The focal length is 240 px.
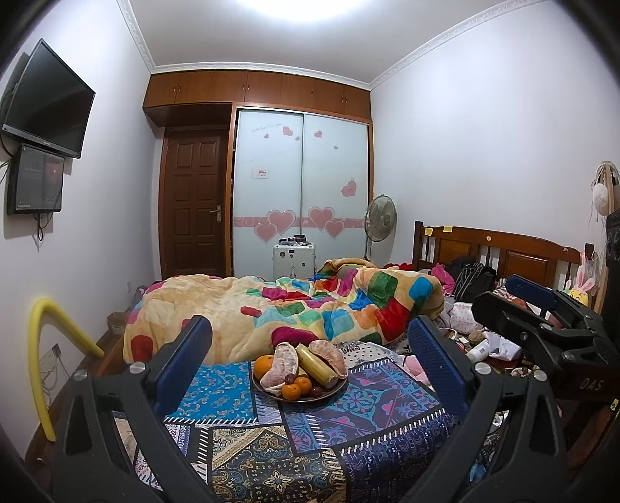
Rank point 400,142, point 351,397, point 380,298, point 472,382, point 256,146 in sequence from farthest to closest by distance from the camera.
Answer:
point 256,146 > point 400,142 > point 380,298 > point 351,397 > point 472,382

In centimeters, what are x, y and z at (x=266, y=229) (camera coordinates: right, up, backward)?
(-44.2, 19.9, -231.9)

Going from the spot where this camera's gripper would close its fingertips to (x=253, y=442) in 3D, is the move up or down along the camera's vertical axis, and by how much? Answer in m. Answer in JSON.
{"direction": "down", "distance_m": 0.261}

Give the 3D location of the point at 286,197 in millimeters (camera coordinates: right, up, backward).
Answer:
(-247, 522, -2334)

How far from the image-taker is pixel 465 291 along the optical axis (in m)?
1.073

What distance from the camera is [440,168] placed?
1581 millimetres

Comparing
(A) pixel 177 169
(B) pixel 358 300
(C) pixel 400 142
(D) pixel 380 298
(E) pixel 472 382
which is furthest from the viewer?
(A) pixel 177 169

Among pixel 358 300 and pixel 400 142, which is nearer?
pixel 358 300

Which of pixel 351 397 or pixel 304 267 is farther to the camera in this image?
pixel 304 267

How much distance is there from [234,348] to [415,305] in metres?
0.660

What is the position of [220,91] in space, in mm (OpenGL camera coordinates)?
(-923, 1611, -1908)

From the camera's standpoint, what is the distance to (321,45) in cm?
164.5

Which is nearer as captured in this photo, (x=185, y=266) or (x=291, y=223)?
(x=291, y=223)

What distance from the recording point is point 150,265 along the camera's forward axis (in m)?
2.416

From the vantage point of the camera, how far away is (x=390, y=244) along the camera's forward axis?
2.296 m

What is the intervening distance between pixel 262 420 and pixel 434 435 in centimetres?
29.0

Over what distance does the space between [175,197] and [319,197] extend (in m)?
1.734

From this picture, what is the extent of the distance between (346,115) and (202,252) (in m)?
2.322

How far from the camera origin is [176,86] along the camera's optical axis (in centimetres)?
174.7

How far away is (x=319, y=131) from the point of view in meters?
2.315

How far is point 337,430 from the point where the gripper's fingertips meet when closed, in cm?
30.8

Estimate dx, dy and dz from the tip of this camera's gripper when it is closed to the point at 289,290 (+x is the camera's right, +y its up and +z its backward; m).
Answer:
(-0.114, -0.186, -1.140)

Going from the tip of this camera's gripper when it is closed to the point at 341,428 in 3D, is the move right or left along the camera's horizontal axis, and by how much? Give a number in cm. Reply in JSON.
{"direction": "right", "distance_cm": 4.9}

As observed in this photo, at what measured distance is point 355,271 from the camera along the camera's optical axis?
1167mm

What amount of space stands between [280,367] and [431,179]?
5.989 feet

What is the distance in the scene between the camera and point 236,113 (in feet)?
6.641

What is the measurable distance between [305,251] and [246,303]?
3.704 ft
